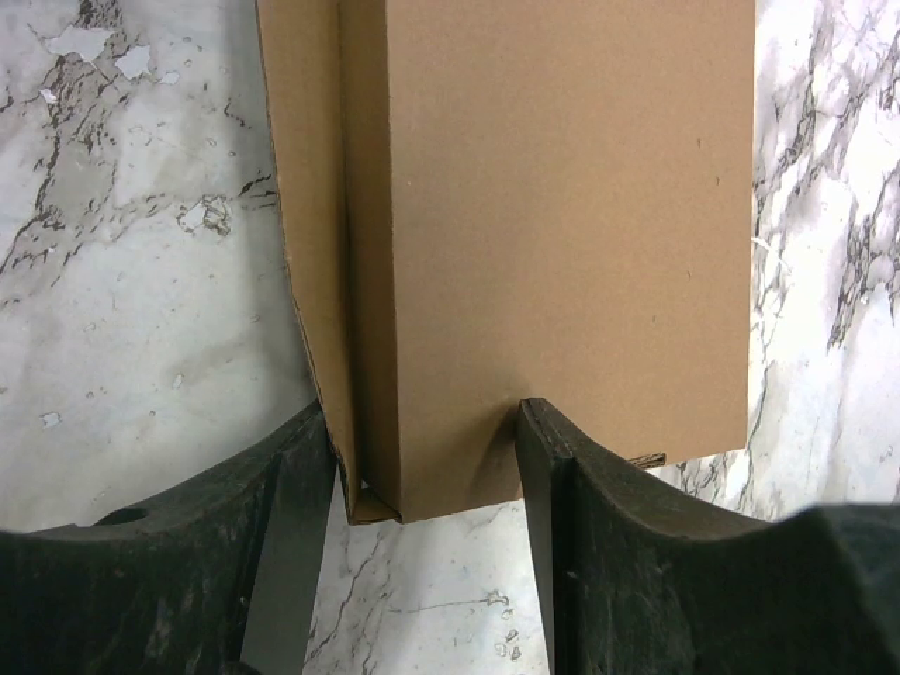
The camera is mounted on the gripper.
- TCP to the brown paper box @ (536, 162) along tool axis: 47mm
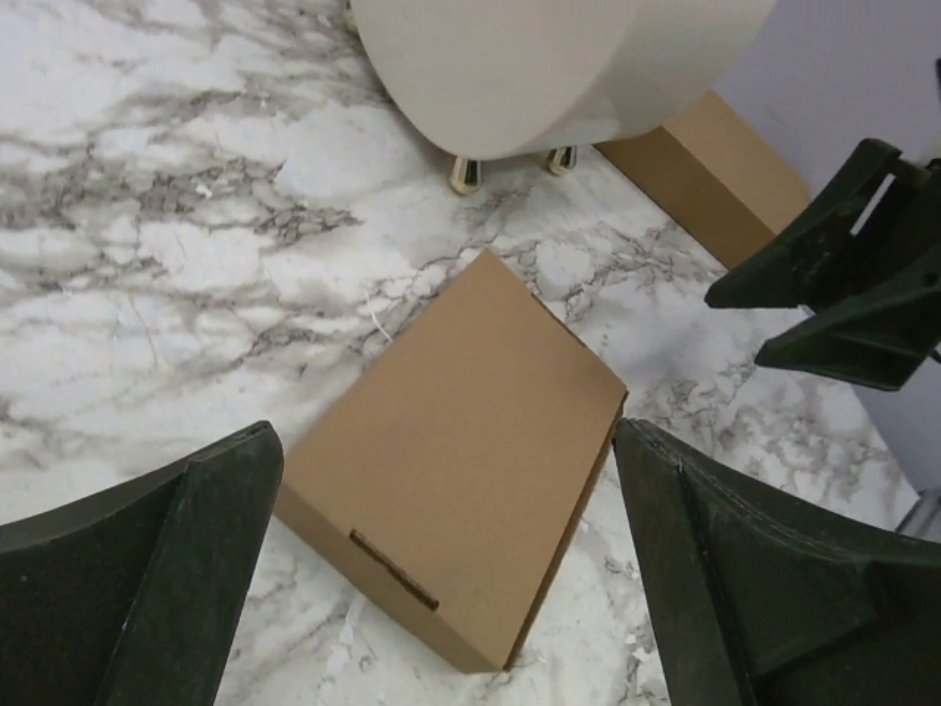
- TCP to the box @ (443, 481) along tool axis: 50mm
